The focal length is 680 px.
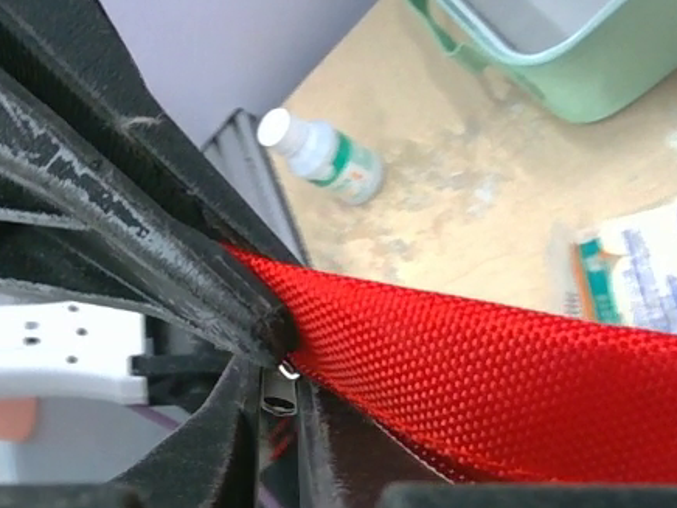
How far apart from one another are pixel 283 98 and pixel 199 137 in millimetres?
95

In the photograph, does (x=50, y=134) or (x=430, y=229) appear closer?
(x=50, y=134)

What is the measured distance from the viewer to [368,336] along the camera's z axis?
0.095 m

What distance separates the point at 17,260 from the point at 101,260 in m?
0.024

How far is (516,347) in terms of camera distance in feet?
0.284

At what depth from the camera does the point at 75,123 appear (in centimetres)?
10.0

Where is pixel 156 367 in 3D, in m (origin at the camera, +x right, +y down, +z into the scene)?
(-0.110, 0.068, 0.396)

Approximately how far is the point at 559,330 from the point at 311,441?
0.116 feet

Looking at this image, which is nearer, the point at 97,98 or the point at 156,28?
the point at 97,98

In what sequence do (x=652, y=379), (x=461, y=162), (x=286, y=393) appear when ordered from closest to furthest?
(x=652, y=379) < (x=286, y=393) < (x=461, y=162)

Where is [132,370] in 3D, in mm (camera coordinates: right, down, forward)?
(-124, 70, 394)

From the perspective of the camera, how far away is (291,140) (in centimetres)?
48.0

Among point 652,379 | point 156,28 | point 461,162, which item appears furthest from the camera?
point 156,28

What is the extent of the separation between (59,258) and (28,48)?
0.047 m

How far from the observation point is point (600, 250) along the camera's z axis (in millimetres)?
397

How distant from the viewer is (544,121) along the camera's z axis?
0.455 metres

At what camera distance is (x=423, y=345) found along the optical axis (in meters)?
0.091

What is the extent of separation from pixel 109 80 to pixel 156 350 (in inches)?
12.96

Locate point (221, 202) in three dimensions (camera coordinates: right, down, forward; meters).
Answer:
(-0.018, -0.008, 0.103)

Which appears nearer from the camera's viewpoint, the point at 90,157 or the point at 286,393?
the point at 90,157

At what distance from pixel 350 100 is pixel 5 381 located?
0.357m

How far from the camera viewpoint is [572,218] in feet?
1.387

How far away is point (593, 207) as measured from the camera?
415 mm
